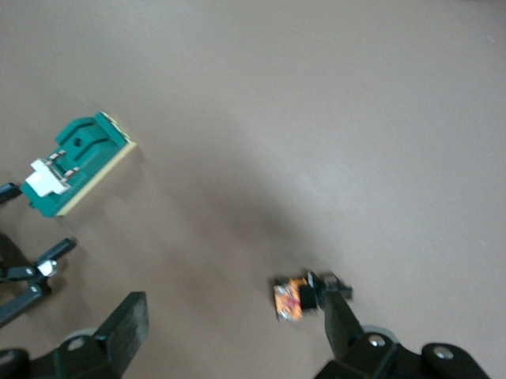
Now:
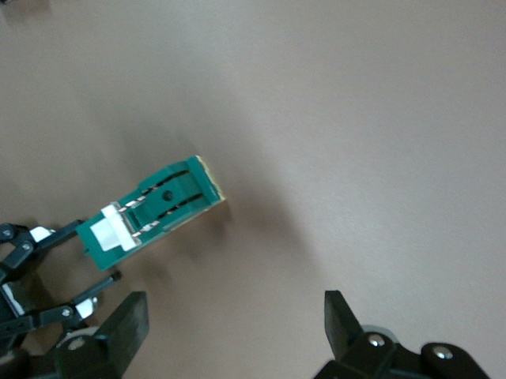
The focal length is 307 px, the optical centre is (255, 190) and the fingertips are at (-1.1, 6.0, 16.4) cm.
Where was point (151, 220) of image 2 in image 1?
[72, 166]
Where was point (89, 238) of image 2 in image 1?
[29, 191]
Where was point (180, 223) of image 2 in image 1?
[98, 166]
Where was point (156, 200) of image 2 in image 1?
[70, 148]
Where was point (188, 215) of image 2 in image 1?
[98, 155]
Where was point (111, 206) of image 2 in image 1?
[38, 161]
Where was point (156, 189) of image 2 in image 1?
[69, 139]
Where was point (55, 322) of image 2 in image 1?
[20, 277]
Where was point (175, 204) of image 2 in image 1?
[84, 147]
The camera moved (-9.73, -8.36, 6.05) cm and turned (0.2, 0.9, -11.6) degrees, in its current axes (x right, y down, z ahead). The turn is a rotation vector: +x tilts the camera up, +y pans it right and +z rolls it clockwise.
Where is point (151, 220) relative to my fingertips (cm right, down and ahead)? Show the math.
Same point in image 1: (72, 166)
Lens distortion: small
Without the rotation = (72, 166) rotated by (-0.2, -0.9, 11.6) degrees = (74, 130)
Shift in y = 130 - 220 = -90 px
Pixels from centre = 130 - 190 = -60 px
Depth = (focal length · move down - pixels from centre · move ahead) / shift = (307 · (-8.36) - (-60) · 6.05) / (-90) = (-2566.52 - (-363)) / (-90) = -2203.52 / (-90) = 24.5 cm
Right of the camera = (x - centre x) · depth / focal length = (151 - 255) · 24.5 / 307 = -8.3 cm
Down from the camera = (y - centre y) · depth / focal length = (220 - 190) · 24.5 / 307 = 2.4 cm
Offset = (right, down, depth) - fingertips = (-8.3, 2.4, 24.5) - (-1.1, 6.0, 16.4) = (-7.2, -3.6, 8.1) cm
If I closed now, would that point be between the fingertips? no
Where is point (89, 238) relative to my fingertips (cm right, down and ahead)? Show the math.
Same point in image 1: (29, 191)
Lens distortion: small
Without the rotation = (29, 191) rotated by (-0.2, -0.9, 11.6) degrees = (26, 146)
Shift in y = 146 - 238 = -92 px
Pixels from centre = 146 - 190 = -44 px
Depth = (focal length · move down - pixels from centre · move ahead) / shift = (307 · (-8.36) - (-44) · 6.05) / (-92) = (-2566.52 - (-266.2)) / (-92) = -2300.32 / (-92) = 25.0 cm
Right of the camera = (x - centre x) · depth / focal length = (89 - 255) · 25.0 / 307 = -13.5 cm
Down from the camera = (y - centre y) · depth / focal length = (238 - 190) · 25.0 / 307 = 3.9 cm
Offset = (right, down, depth) - fingertips = (-13.5, 3.9, 25.0) - (-1.1, 6.0, 16.4) = (-12.4, -2.1, 8.6) cm
If I closed now, would that point be between the fingertips? no
